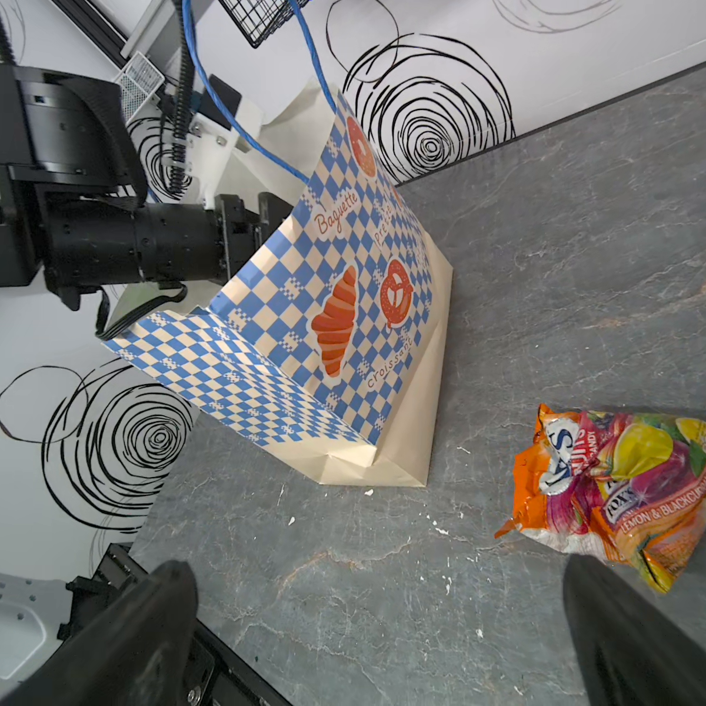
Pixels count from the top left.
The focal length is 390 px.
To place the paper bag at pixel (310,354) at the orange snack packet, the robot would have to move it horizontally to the right in the image.
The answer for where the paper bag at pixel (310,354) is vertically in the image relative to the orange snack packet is up.
